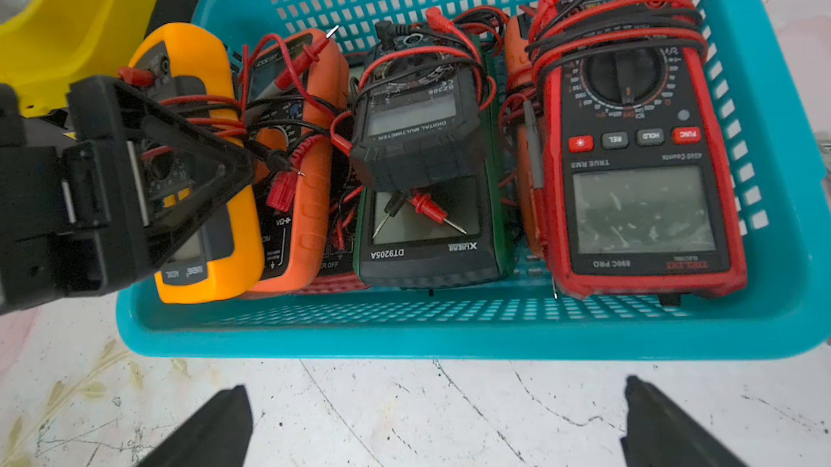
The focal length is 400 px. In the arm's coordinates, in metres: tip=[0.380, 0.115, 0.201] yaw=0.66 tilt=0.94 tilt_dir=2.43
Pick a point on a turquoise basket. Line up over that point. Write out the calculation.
Turquoise basket: at (482, 325)
Where the gripper would land: (505, 397)
Gap right in the picture: about 0.001 m
Gap up in the picture: about 0.028 m
Picture right, in the arm's axes = (cos(yaw), sin(yaw)) = (cos(0.66), sin(0.66)) = (0.790, 0.613)
Picture up, in the arm's axes = (-sin(yaw), cos(yaw)) = (-0.613, 0.790)
Move = gap right * picture right + gap up * picture up = 0.001 * (0.790, 0.613) + 0.028 * (-0.613, 0.790) = (-0.016, 0.023) m
Target = tip + move = (0.380, 0.115) + (-0.016, 0.023) = (0.364, 0.138) m
Length of the move = sqrt((-0.016)^2 + 0.023^2) = 0.028 m
Lined up before moving (within 0.02 m)? 0.028 >= 0.02, so no
